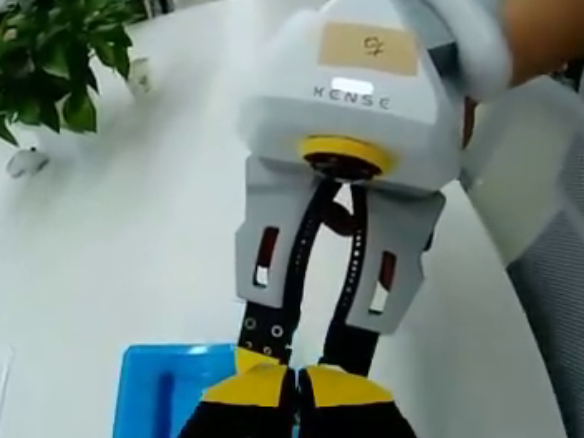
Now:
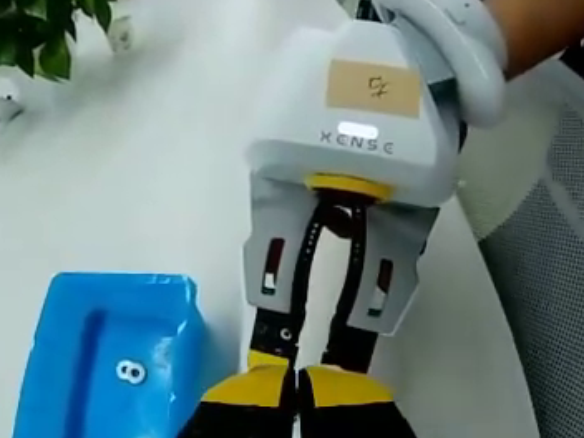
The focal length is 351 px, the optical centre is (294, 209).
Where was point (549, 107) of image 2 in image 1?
[567, 140]
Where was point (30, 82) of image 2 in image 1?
[56, 136]
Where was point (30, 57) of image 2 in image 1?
[54, 112]
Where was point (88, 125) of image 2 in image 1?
[120, 177]
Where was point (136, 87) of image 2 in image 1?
[162, 134]
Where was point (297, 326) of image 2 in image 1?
moved
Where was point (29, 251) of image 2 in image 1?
[82, 312]
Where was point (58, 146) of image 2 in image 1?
[93, 201]
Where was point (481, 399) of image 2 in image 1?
[514, 417]
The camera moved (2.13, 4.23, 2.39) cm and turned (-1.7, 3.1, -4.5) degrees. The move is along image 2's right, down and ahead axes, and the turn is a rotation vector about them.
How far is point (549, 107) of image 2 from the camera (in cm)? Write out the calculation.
Same point in image 1: (567, 140)
Lens distortion: too large to triangulate
Depth ≈ 26.7 cm
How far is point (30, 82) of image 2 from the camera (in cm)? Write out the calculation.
Same point in image 1: (56, 136)
Lens distortion: too large to triangulate
Depth ≈ 50.7 cm
